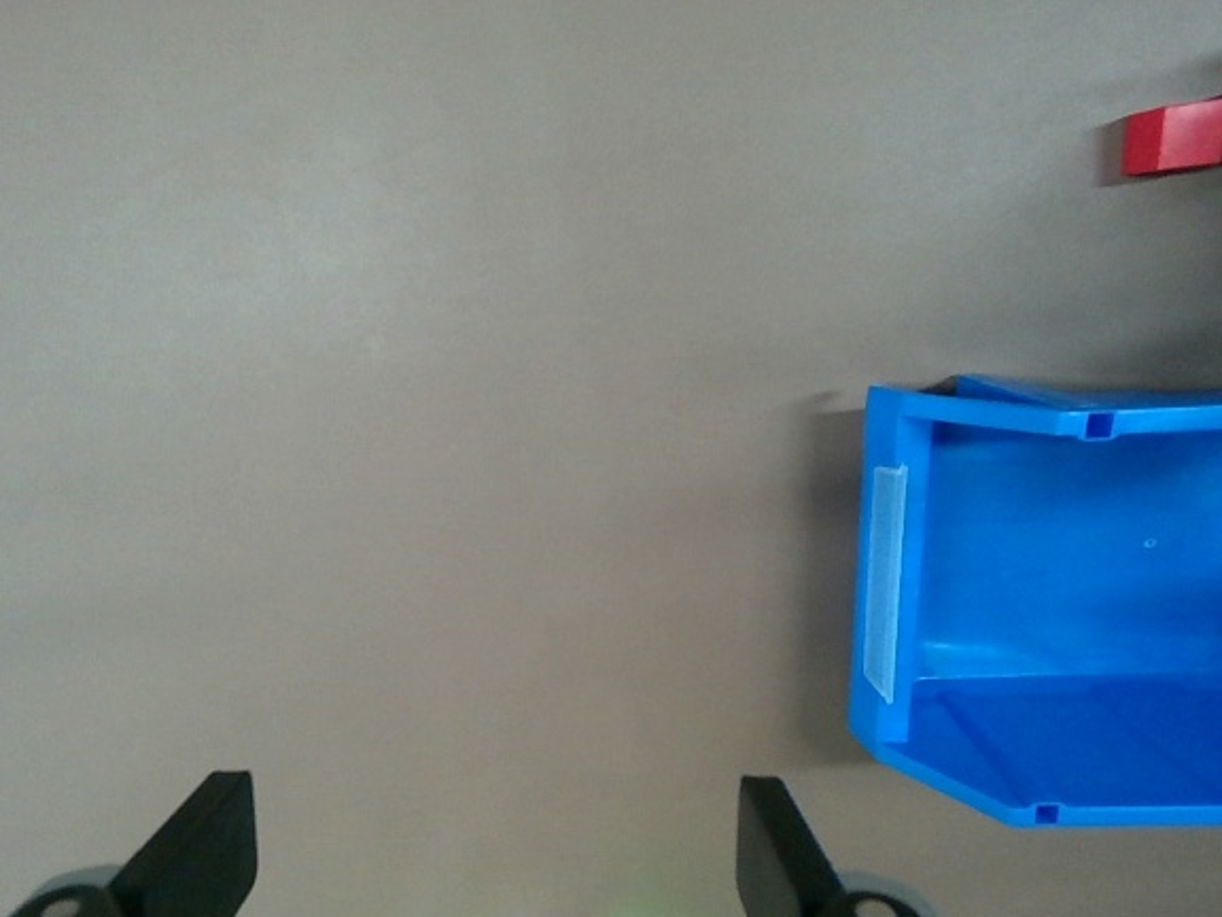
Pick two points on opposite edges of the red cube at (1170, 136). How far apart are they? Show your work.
Actual size ≈ 3.4 cm
Opposite edges: (1166, 107), (1176, 170)
Size in the image = sqrt((1176 - 1166)^2 + (170 - 107)^2) = 64 px
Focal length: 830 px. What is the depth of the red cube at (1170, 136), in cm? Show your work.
Distance = focal length * actual size / size in the image = 830 * 3.4 / 64 = 44.1 cm
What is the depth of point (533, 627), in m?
0.59
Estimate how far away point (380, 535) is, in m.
0.58
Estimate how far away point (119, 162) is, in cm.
52.0
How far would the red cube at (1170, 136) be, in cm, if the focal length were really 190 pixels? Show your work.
Distance = focal length * actual size / size in the image = 190 * 3.4 / 64 = 10.1 cm
